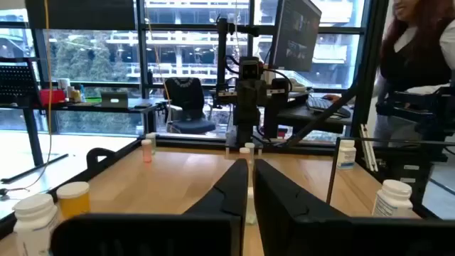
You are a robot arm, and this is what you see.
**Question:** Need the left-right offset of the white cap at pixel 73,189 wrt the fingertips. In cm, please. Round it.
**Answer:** 27cm to the left

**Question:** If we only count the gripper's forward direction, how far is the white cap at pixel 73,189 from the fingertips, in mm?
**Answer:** 226mm

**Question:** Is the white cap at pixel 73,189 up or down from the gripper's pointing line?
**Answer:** down

